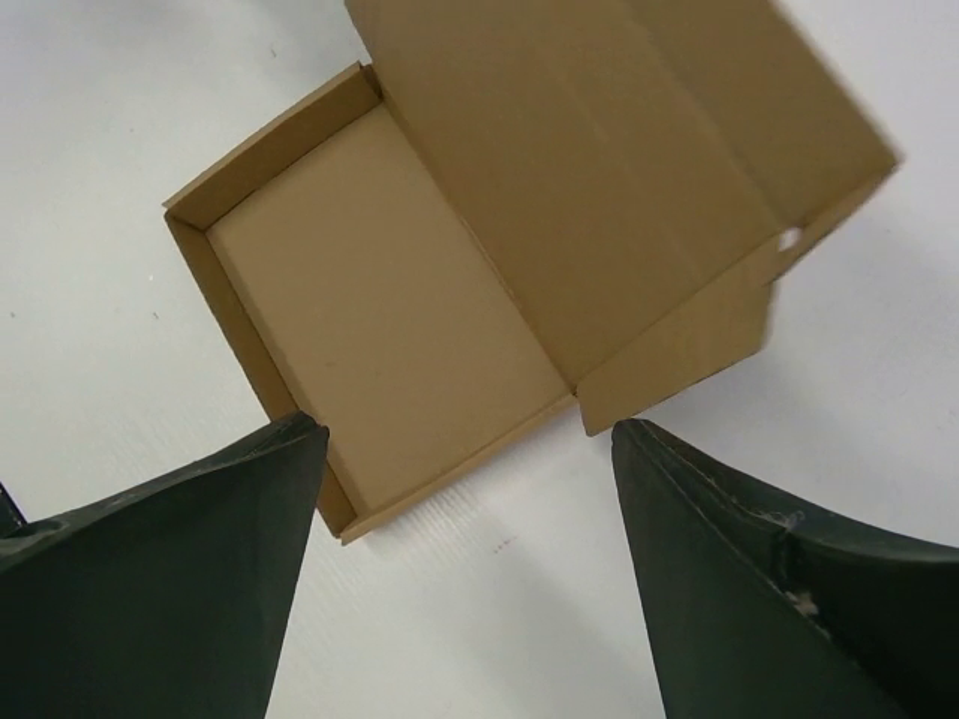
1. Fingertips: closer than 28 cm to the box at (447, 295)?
yes
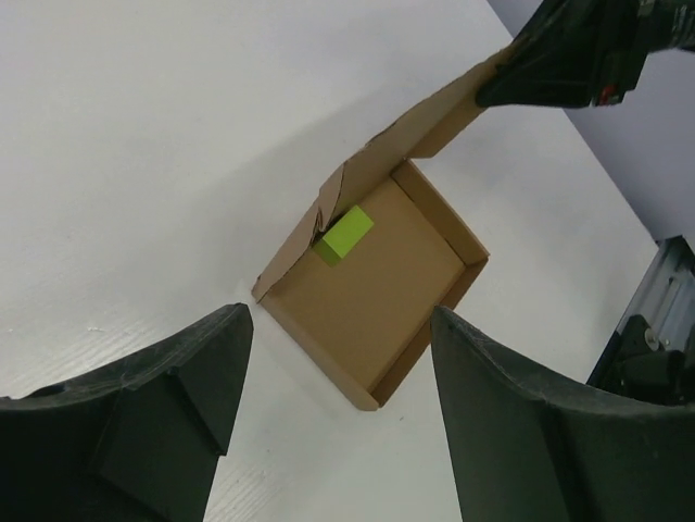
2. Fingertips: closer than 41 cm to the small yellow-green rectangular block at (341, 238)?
yes
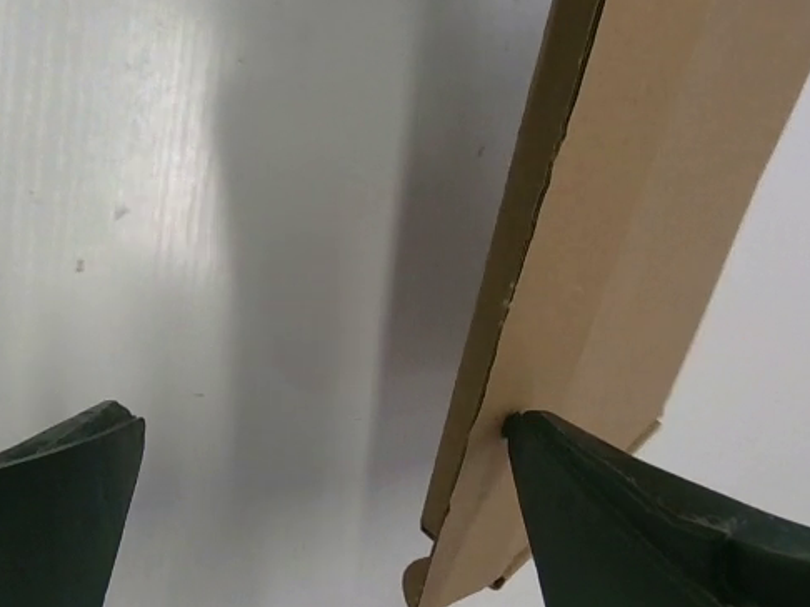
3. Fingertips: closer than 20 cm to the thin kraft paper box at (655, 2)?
yes
